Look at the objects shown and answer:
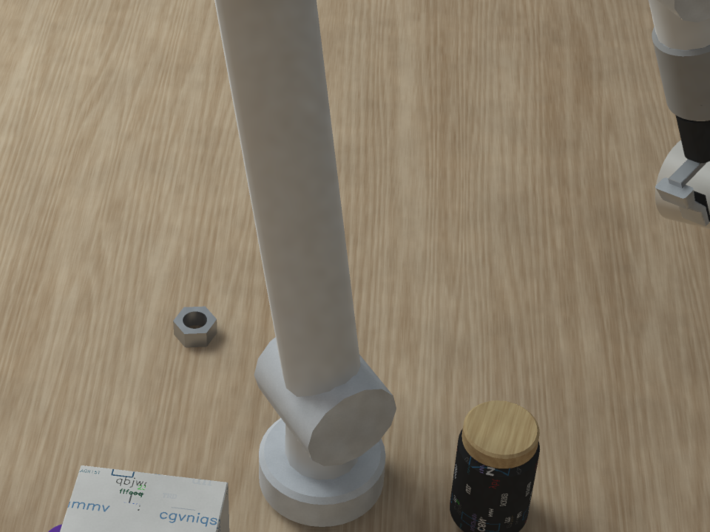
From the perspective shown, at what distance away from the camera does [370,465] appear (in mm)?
1190

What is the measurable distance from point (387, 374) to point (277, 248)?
331 millimetres

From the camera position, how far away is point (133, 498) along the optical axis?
989mm

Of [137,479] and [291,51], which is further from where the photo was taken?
[137,479]

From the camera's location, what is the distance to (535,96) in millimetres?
1599

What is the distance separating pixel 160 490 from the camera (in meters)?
0.994

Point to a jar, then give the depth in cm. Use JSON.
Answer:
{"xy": [495, 468], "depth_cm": 112.6}

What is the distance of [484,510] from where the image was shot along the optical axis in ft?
3.786

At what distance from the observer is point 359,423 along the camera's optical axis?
3.700ft

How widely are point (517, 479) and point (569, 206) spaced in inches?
16.23

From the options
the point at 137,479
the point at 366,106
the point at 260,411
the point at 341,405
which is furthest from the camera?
the point at 366,106

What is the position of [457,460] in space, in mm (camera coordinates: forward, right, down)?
(1152, 76, 145)

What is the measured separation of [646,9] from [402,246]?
1.602ft

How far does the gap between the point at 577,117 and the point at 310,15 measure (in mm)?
741

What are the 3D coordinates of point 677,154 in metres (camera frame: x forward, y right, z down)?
(1.276, 0.265, -0.091)

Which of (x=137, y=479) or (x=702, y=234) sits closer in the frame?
(x=137, y=479)

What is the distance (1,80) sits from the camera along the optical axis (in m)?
1.583

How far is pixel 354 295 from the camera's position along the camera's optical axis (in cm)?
137.4
